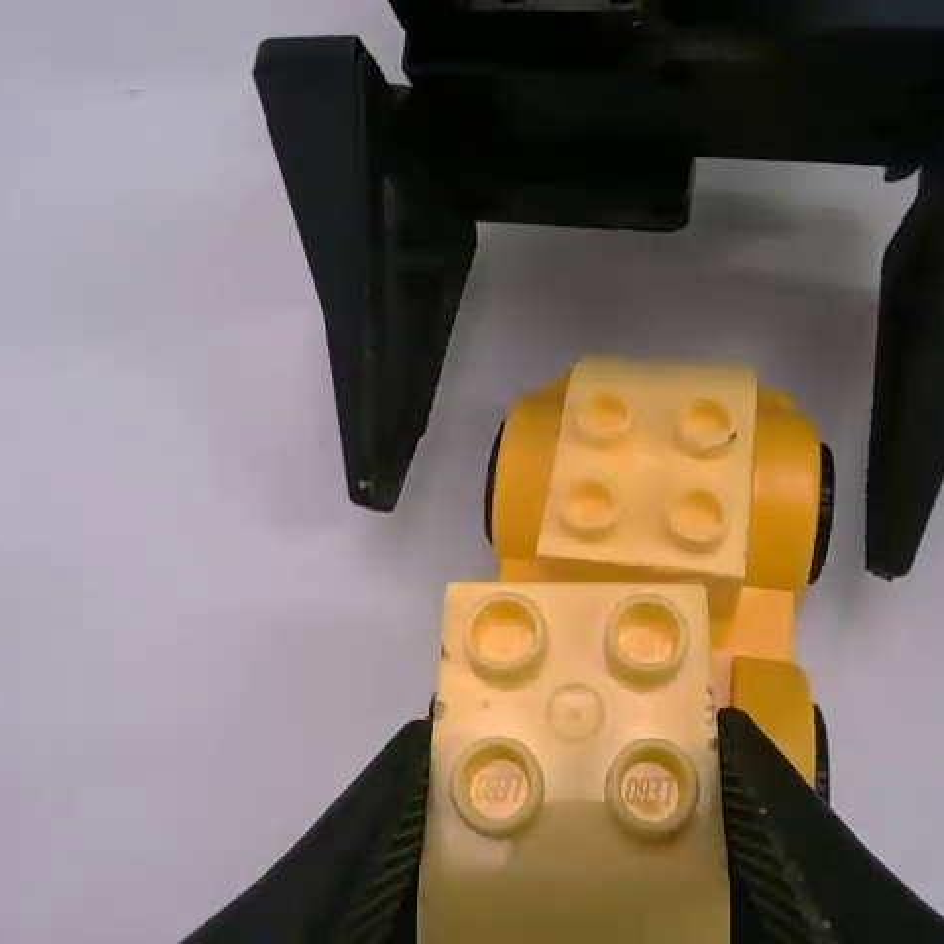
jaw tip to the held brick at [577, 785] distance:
0.4 inches
